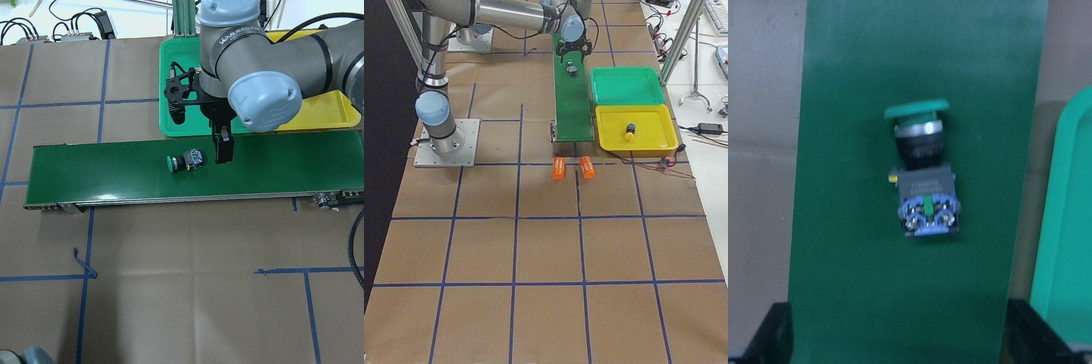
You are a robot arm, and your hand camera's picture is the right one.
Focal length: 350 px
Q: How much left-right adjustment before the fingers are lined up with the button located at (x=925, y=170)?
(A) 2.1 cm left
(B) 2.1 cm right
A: B
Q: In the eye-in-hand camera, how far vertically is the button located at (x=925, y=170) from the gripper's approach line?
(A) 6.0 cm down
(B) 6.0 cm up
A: B
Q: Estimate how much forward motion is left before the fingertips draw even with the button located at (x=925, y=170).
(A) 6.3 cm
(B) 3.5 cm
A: A
